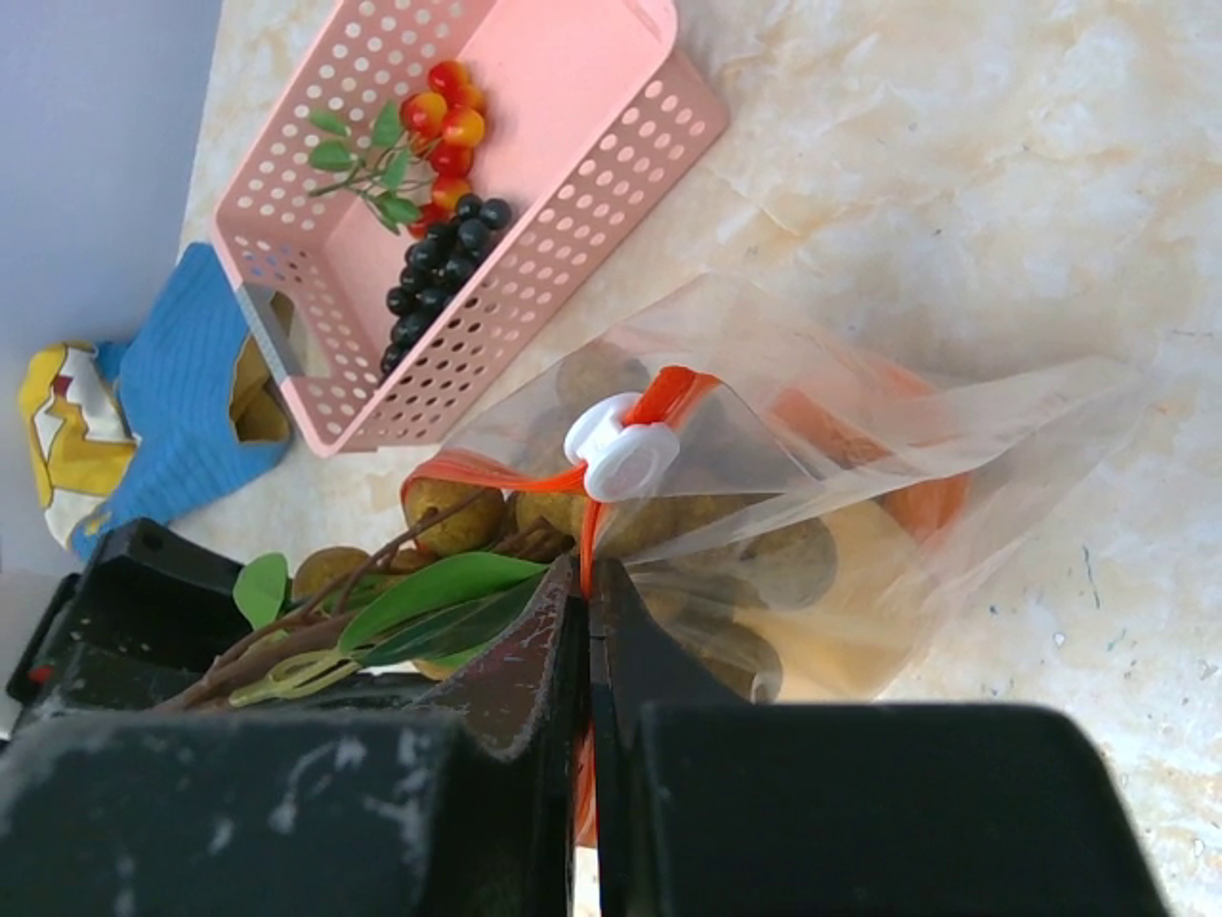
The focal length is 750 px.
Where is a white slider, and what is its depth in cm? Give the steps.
Pixel: (625, 459)
Endpoints: (584, 413), (654, 487)
Apparent size = √((654 − 584)² + (487 − 413)²) = 102 px
Real size ≈ 1.6 cm
Depth = focal length × real size / apparent size = 750 × 1.6 / 102 = 11.8 cm
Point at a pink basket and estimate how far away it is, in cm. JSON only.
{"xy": [608, 161], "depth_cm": 34.9}
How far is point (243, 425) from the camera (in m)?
0.576
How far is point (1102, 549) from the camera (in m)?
0.294
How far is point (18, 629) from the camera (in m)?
0.233
